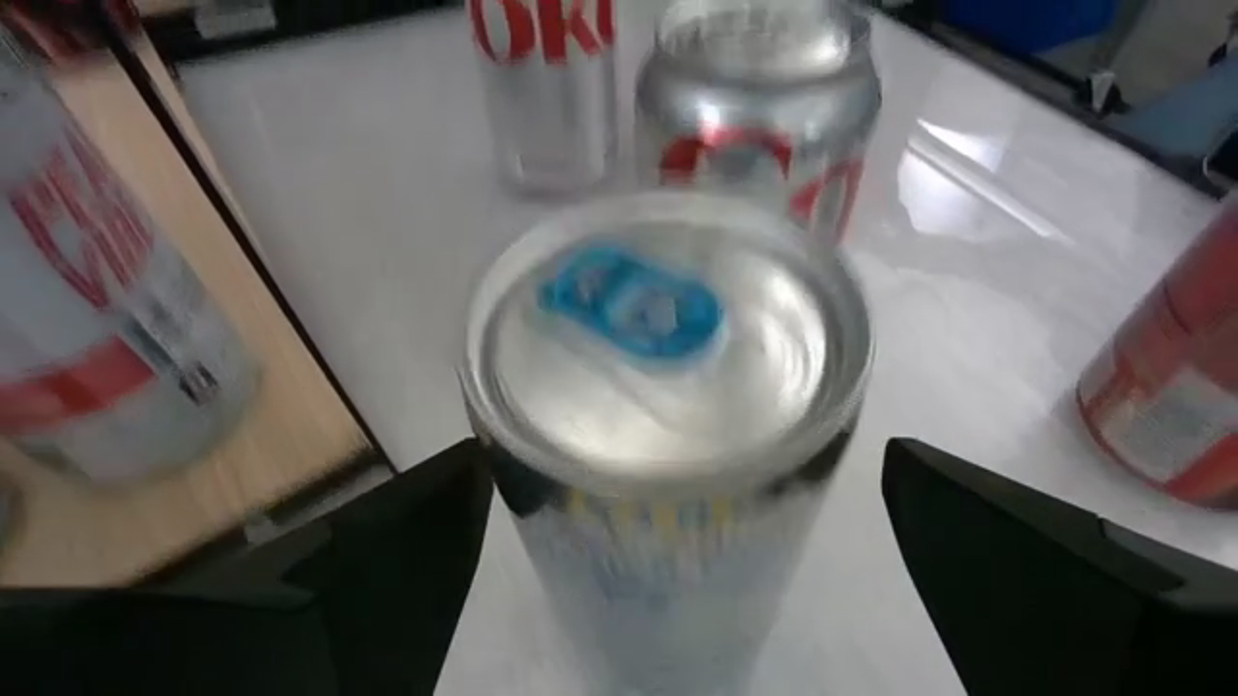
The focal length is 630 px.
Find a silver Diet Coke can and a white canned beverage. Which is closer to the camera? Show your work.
Silver Diet Coke can: pixel (544, 39), depth: about 25.1 cm
White canned beverage: pixel (126, 366), depth: about 14.5 cm
Depths: 14.5 < 25.1
Closer to the camera: white canned beverage
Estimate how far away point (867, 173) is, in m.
0.319
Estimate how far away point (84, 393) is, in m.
0.141
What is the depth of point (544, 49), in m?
0.255
